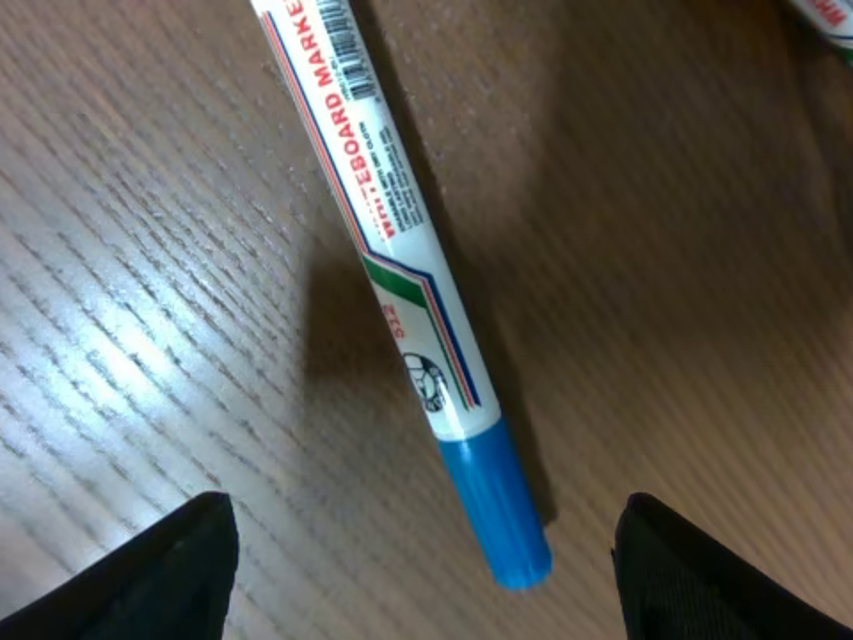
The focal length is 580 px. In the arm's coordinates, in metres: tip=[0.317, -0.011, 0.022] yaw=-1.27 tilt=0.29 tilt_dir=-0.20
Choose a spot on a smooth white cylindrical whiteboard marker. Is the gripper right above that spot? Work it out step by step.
Smooth white cylindrical whiteboard marker: pixel (308, 25)
Where the gripper would land: (394, 439)
Offset right in the image ≈ -0.016 m
Offset up in the image ≈ 0.080 m
Image right, in the arm's axes = (cos(yaw), sin(yaw)) = (cos(-1.27), sin(-1.27)) = (0.296, -0.955)
Image up, in the arm's axes = (-sin(yaw), cos(yaw)) = (0.955, 0.296)
Move = offset right × image right + offset up × image up = -0.016 × (0.296, -0.955) + 0.080 × (0.955, 0.296) = (0.072, 0.039) m
Target = tip + move = (0.317, -0.011) + (0.072, 0.039) = (0.389, 0.028) m
Length of the move = √(0.072² + 0.039²) = 0.082 m
Lined up (within 0.02 m)? 0.082 ≥ 0.02, so no
